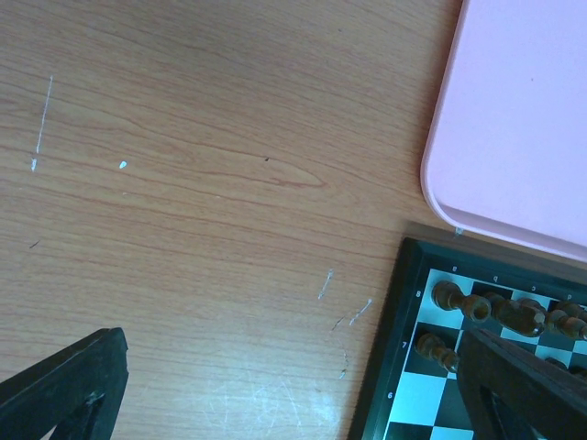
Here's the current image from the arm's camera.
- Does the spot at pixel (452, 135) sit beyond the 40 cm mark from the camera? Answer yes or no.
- No
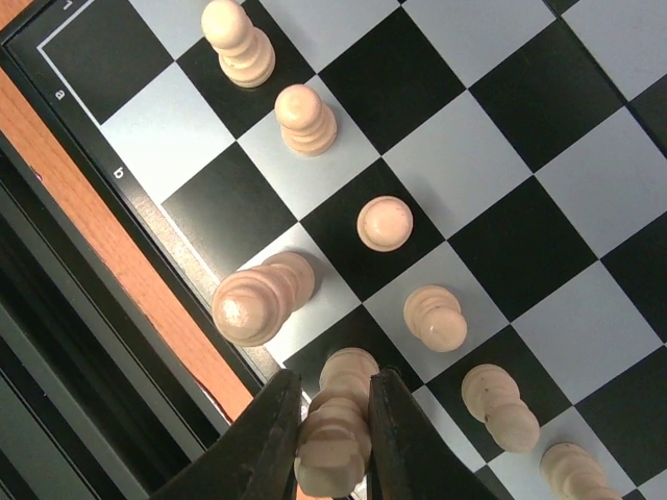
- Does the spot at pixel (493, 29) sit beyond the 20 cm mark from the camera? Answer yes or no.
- No
